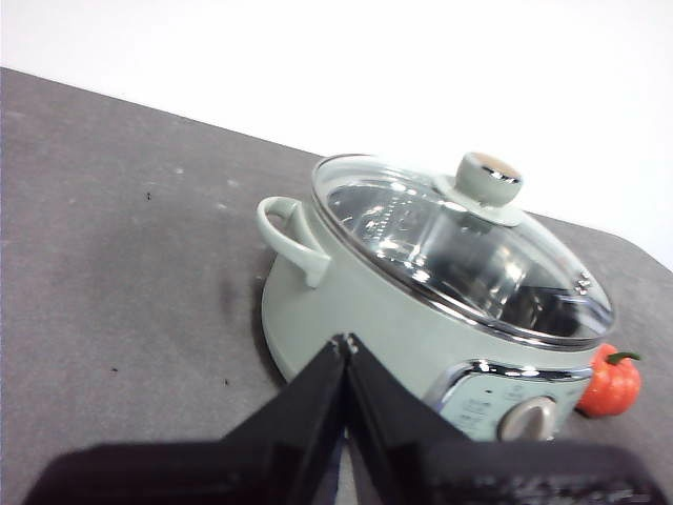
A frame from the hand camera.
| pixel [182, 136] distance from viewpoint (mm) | 684 |
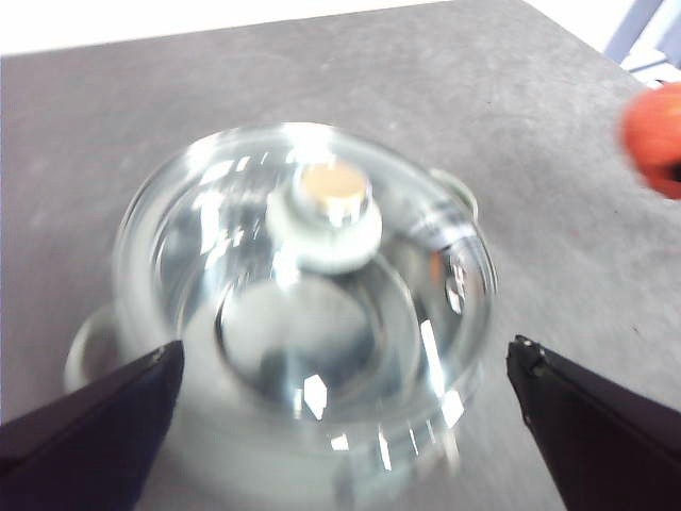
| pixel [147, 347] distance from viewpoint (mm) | 256 |
